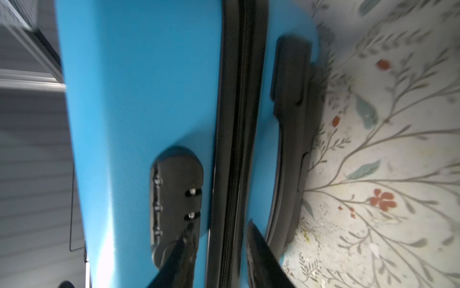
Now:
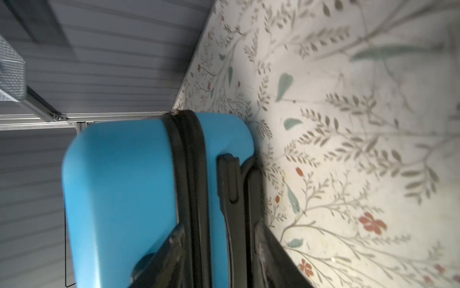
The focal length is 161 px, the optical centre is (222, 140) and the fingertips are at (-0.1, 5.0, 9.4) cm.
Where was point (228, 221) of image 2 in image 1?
[285, 127]
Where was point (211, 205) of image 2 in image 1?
[260, 112]
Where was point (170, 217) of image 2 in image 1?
[210, 105]
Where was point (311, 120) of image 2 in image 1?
out of view
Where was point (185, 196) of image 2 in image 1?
[232, 78]
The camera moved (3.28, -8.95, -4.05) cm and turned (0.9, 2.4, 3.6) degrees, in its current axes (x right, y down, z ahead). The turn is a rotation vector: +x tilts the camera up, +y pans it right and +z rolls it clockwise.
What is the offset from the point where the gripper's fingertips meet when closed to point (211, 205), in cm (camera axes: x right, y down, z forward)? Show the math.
Match in image 1: (260, 112)
Lens distortion: small
Without the rotation = (260, 112) rotated by (-0.9, -2.4, -3.6) degrees = (251, 113)
Parallax in y = 113 - 205 = -92 px
Pixels from centre = 113 - 140 = -27 px
Depth = (focal length × move down - pixels from centre × move ahead) / parallax = (161 × (-8.95) - (-27) × (-4.05)) / (-92) = (-1440.95 - 109.35) / (-92) = -1550.3 / (-92) = 16.9 cm
Right of the camera ≈ -1.1 cm
Down from the camera ≈ 6.3 cm
Offset = (right, down, depth) - fingertips = (-1.1, 6.3, 16.9) - (-0.1, 5.0, 9.4) = (-1.0, 1.3, 7.5) cm
Would the fingertips close on that exact spot? no
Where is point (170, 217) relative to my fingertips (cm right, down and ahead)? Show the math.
Match in image 1: (210, 105)
Lens distortion: small
Without the rotation = (210, 105) rotated by (-0.9, -2.4, -3.6) degrees = (201, 109)
Parallax in y = 109 - 217 = -108 px
Pixels from centre = 109 - 140 = -31 px
Depth = (focal length × move down - pixels from centre × move ahead) / parallax = (161 × (-8.95) - (-31) × (-4.05)) / (-108) = (-1440.95 - 125.55) / (-108) = -1566.5 / (-108) = 14.5 cm
Right of the camera ≈ -4.6 cm
Down from the camera ≈ 6.5 cm
Offset = (right, down, depth) - fingertips = (-4.6, 6.5, 14.5) - (-0.1, 5.0, 9.4) = (-4.5, 1.5, 5.1) cm
Would the fingertips close on that exact spot? no
